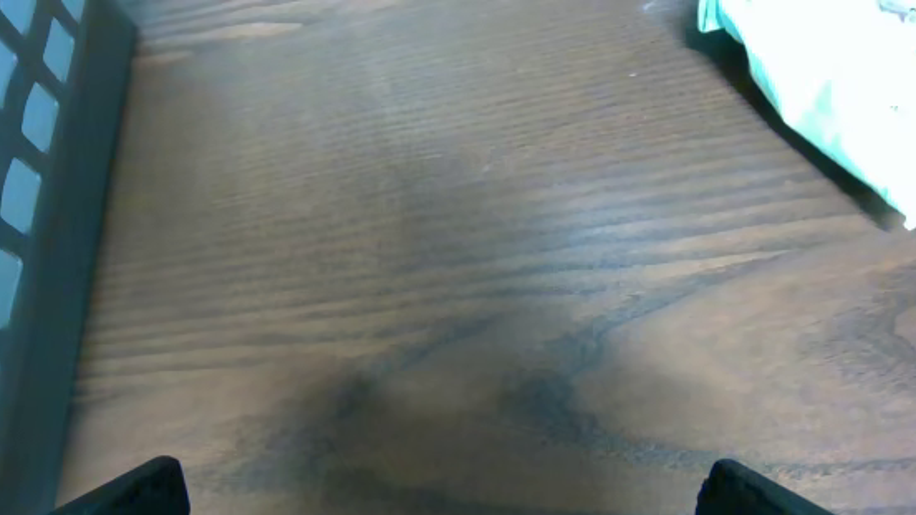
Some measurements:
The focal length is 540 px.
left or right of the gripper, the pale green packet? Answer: Right.
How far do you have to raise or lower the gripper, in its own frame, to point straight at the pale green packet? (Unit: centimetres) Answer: Up by 6.6 cm.
